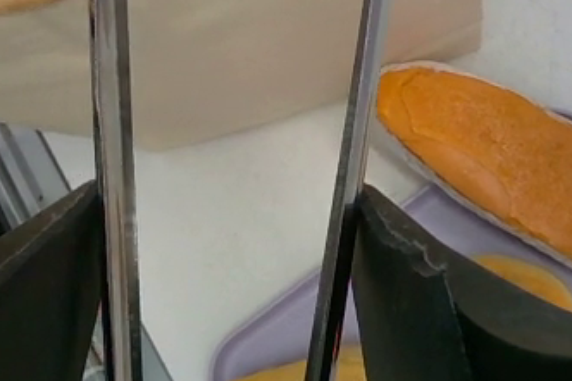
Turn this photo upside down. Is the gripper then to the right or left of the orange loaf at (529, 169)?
right

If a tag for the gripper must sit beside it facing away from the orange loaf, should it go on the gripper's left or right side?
left

